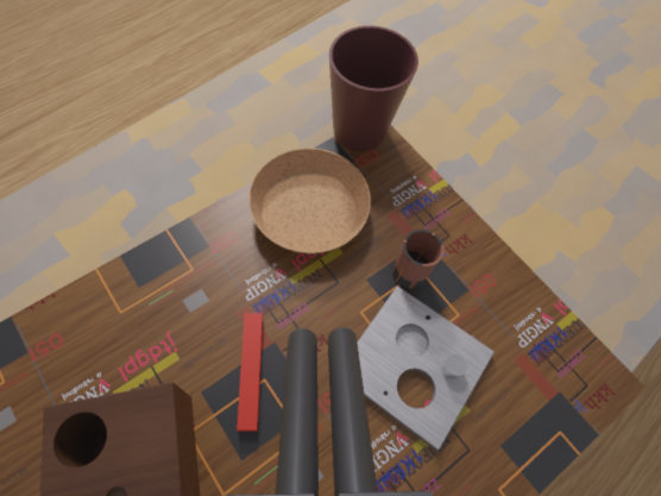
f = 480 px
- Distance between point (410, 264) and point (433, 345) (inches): 3.1
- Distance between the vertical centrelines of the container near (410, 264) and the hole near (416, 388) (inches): 4.4
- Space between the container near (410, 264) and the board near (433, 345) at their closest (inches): 0.2
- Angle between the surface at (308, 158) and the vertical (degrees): 22
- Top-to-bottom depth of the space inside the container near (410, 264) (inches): 2.2
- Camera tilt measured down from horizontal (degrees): 64
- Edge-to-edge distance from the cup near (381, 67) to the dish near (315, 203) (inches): 1.2
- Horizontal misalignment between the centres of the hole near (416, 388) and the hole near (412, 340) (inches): 1.7
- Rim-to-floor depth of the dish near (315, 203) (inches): 1.0
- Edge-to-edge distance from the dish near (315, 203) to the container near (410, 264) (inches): 1.7
